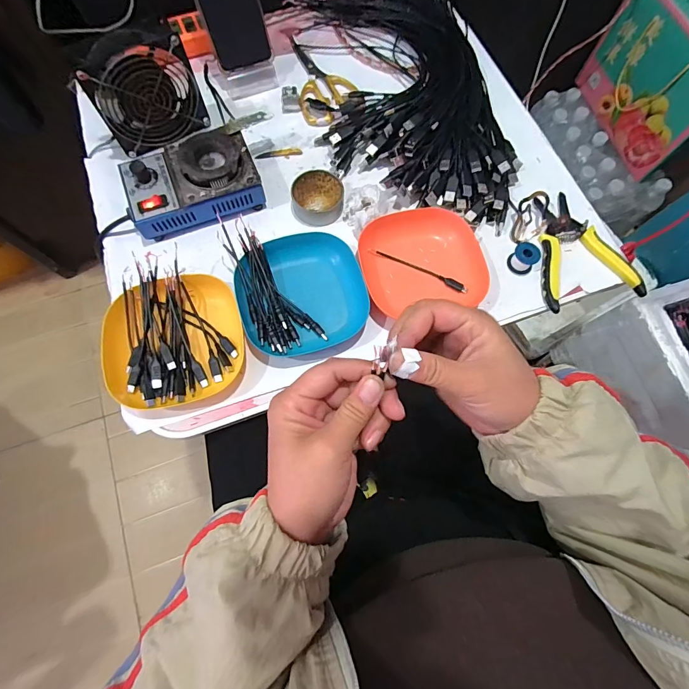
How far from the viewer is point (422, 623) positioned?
0.784 ft

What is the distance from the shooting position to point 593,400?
0.820 ft

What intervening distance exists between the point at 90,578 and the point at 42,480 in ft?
0.774

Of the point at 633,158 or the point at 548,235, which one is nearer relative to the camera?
the point at 548,235

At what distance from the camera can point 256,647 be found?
21.9cm

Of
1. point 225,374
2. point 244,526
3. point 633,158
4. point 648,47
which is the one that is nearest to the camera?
point 244,526

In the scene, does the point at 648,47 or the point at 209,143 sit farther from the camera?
the point at 648,47

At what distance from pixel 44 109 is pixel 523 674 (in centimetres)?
86.1

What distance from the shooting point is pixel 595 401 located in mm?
249

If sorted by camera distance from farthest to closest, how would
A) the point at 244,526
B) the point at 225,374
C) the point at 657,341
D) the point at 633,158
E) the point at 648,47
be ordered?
the point at 633,158
the point at 648,47
the point at 657,341
the point at 225,374
the point at 244,526

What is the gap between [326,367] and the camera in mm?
260

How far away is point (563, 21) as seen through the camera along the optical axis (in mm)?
729

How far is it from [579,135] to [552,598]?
1.022 m

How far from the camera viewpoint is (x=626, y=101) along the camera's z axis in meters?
0.808

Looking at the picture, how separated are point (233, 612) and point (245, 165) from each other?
435mm

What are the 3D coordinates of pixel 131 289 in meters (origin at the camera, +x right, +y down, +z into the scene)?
(-0.228, -0.060, 0.416)

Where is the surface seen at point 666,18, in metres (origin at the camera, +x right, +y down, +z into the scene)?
(0.601, -0.608, 0.691)

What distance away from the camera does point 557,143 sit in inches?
35.55

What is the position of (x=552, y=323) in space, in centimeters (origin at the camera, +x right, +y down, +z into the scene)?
(52.9, -5.6, 96.3)

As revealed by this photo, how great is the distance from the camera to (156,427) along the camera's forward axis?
15.71 inches

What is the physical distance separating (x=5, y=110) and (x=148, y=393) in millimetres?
541

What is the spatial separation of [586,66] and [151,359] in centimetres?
112.6

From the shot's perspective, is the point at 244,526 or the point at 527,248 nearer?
the point at 244,526
